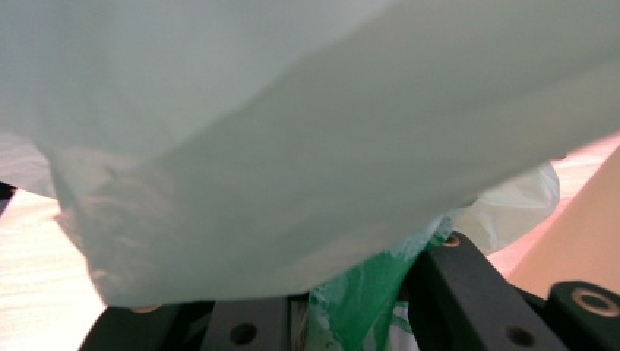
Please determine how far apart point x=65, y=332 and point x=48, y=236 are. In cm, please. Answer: Straight line: 8.5 centimeters.
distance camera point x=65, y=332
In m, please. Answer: About 0.190 meters.
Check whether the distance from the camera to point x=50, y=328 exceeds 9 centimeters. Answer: yes
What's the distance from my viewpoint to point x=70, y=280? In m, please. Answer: Roughly 0.215 meters.
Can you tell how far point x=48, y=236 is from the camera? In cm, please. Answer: It's about 23.9 centimeters away.
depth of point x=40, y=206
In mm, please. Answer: Depth: 257 millimeters.
